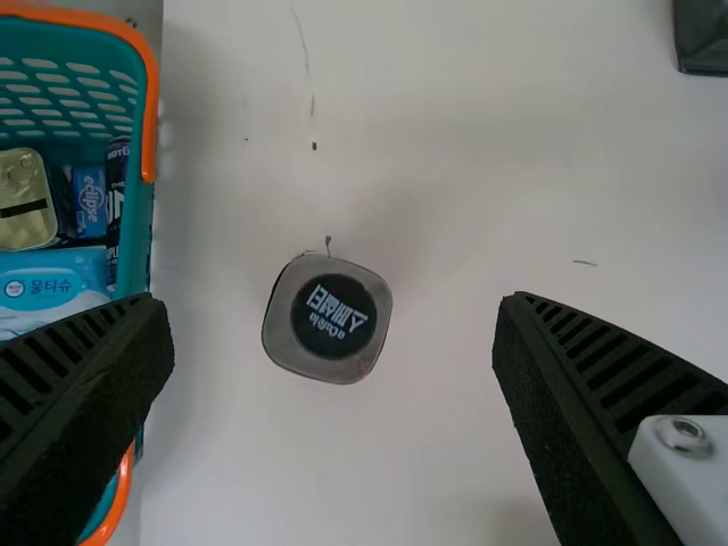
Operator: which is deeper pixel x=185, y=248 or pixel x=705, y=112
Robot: pixel x=705, y=112
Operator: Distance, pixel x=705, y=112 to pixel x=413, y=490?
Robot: 453 mm
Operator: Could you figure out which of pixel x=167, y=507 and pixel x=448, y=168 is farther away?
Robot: pixel x=448, y=168
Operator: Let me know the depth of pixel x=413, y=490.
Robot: 351 mm
